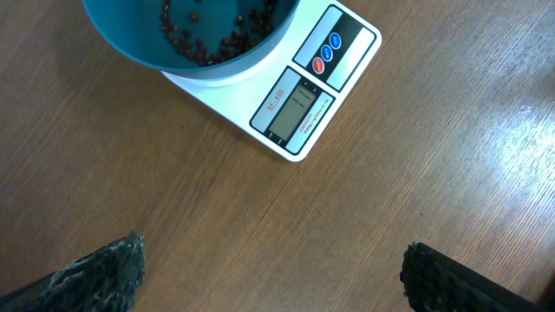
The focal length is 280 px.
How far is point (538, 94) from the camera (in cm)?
26.9
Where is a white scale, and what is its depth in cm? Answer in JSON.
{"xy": [280, 100], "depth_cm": 26.8}
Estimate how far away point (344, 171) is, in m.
0.28
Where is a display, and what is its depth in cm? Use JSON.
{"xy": [297, 105], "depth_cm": 26.9}
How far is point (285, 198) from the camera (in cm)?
28.1
